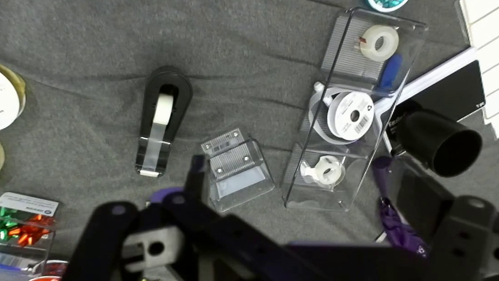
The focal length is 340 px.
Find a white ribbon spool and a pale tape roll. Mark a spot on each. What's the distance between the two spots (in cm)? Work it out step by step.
White ribbon spool: at (345, 110), depth ≈ 56.0 cm
Pale tape roll: at (367, 44), depth ≈ 53.5 cm
Difference across the image ≈ 10.8 cm
Depth difference = 56.0 − 53.5 = 2.5 cm
Straight-line distance = √(difference across the image² + depth difference²) = √(10.8² + 2.5²) = 11.1 cm
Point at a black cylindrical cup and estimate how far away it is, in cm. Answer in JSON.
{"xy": [427, 131], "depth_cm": 52.8}
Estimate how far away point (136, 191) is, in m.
0.586
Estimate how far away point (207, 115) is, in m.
0.549
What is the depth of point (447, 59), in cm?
58.9
